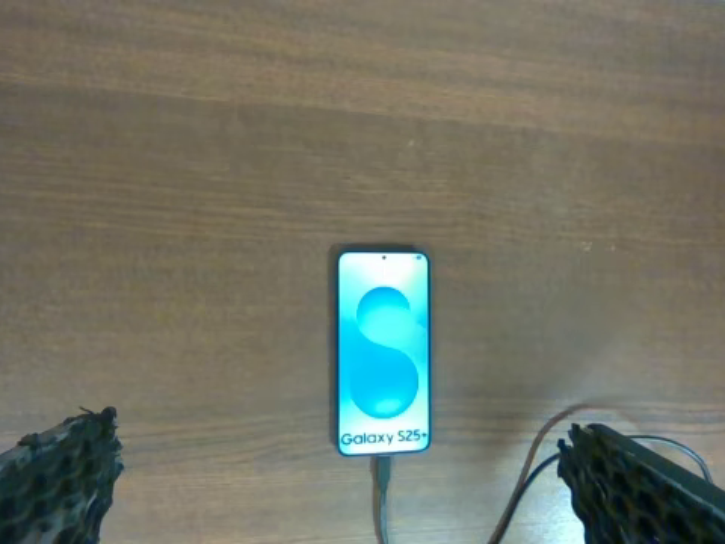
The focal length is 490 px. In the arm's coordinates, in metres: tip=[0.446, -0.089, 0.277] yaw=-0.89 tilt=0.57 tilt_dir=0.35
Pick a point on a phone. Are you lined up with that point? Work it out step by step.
Phone: at (382, 277)
Spot straight below the gripper: (272, 345)
Error right in the image: about 0.084 m
Error up in the image: about 0.053 m
Image right, in the arm's axes = (cos(yaw), sin(yaw)) = (cos(-0.89), sin(-0.89)) = (0.629, -0.777)
Image up, in the arm's axes = (-sin(yaw), cos(yaw)) = (0.777, 0.629)
Move = error right * image right + error up * image up = 0.084 * (0.629, -0.777) + 0.053 * (0.777, 0.629) = (0.094, -0.032) m
Goal = tip + move = (0.446, -0.089) + (0.094, -0.032) = (0.540, -0.121) m
Length of the move = sqrt(0.094^2 + (-0.032)^2) = 0.099 m
Lined up (within 0.02 m)? 0.099 >= 0.02, so no
